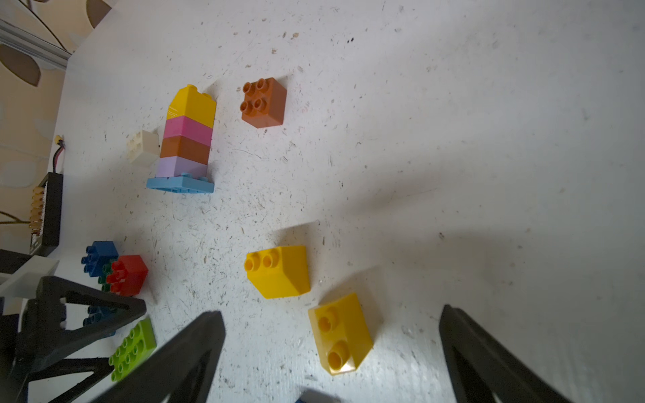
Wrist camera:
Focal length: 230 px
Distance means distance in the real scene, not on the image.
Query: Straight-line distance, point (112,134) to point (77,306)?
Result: ~25.4 cm.
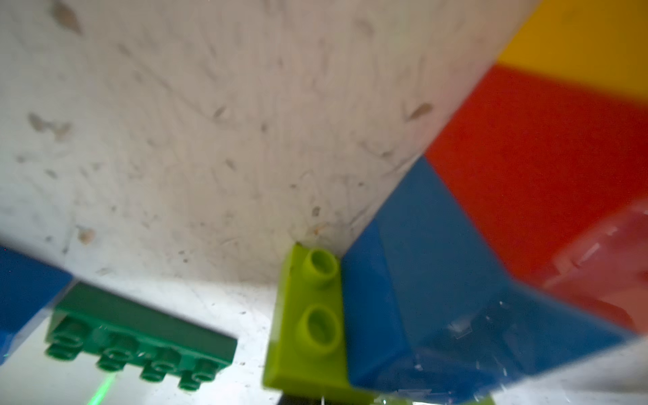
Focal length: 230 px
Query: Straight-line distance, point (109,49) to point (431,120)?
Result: ~6.2 cm.
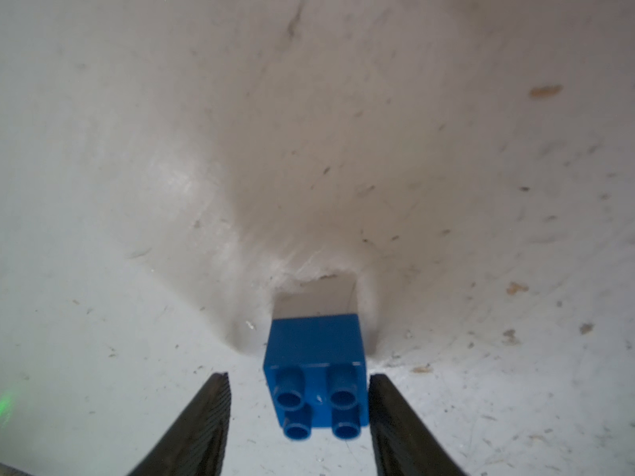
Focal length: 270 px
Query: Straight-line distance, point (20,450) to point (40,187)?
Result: ~17.3 cm.
